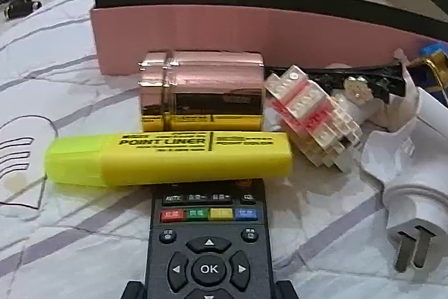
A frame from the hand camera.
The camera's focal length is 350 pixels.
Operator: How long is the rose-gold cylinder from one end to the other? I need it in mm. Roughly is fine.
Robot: 51 mm
